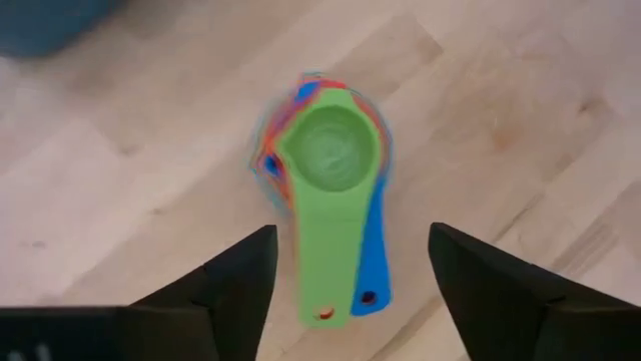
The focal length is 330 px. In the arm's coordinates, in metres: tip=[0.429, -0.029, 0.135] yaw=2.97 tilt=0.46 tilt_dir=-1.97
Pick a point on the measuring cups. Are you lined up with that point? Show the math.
Measuring cups: at (329, 181)
Going straight down, the gripper lands at: (329, 230)
Error right in the image ≈ 0.001 m
Error up in the image ≈ 0.028 m
Image right, in the arm's axes = (cos(yaw), sin(yaw)) = (cos(2.97), sin(2.97)) = (-0.985, 0.171)
Image up, in the arm's axes = (-sin(yaw), cos(yaw)) = (-0.171, -0.985)
Move = error right × image right + error up × image up = 0.001 × (-0.985, 0.171) + 0.028 × (-0.171, -0.985) = (-0.006, -0.027) m
New position = tip + move = (0.429, -0.029) + (-0.006, -0.027) = (0.423, -0.056) m
Distance to move = √((-0.006)² + (-0.027)²) = 0.028 m
Lined up (within 0.02 m)? 0.028 ≥ 0.02, so no
